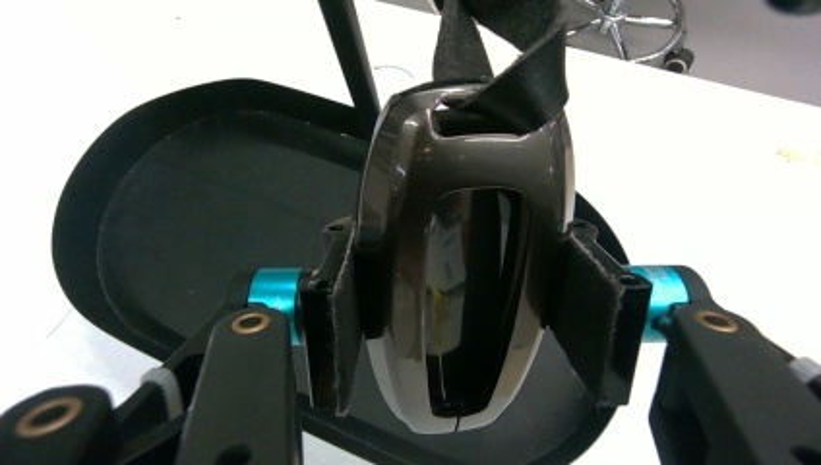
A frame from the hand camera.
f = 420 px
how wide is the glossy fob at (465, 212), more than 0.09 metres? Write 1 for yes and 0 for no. 0
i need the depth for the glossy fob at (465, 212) That's 8.5 centimetres.
